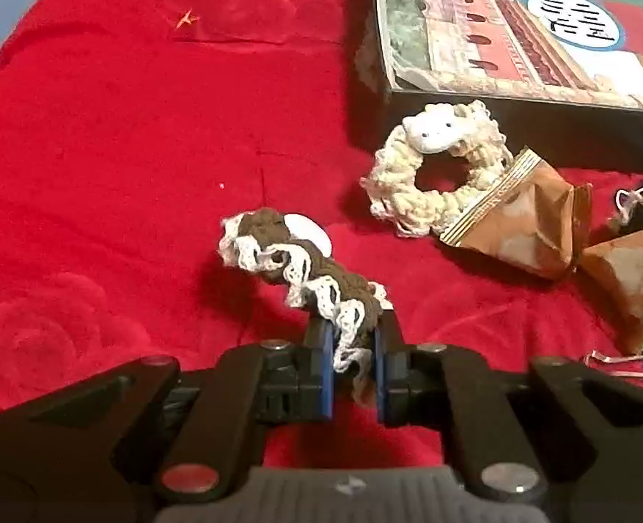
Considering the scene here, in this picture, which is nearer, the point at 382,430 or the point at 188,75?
the point at 382,430

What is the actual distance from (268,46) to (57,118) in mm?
126

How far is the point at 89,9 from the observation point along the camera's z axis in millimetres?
301

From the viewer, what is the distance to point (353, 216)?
0.226m

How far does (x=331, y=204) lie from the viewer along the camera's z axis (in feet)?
0.749

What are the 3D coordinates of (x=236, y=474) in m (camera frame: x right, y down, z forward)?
(-0.011, 0.028, 0.067)

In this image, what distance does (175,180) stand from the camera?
23.0cm

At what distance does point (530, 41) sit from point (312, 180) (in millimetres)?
189

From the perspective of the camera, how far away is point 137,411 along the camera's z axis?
3.12 inches

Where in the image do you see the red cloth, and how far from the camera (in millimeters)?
(66, 163), 230 millimeters

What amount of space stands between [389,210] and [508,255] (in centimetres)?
5.0

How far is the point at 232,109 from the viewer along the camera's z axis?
261 millimetres

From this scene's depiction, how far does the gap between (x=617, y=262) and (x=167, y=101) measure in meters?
0.223

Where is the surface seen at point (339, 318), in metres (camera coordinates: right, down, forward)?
(0.005, 0.015, 0.142)

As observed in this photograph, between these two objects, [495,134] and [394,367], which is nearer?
[394,367]

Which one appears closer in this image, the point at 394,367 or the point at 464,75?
the point at 394,367

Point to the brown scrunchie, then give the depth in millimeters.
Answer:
(300, 273), 149 millimeters

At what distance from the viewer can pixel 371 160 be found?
0.245 metres

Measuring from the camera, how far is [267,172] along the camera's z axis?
0.236 meters
